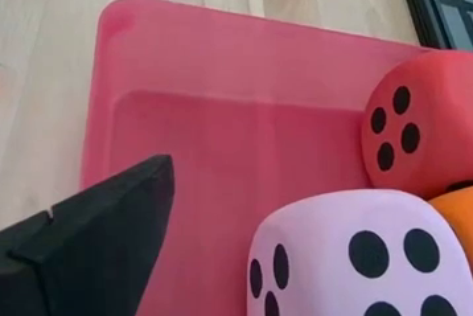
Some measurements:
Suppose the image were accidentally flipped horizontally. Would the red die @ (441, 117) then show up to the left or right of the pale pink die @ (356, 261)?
left
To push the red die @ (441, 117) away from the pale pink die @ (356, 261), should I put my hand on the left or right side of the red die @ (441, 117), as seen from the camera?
left
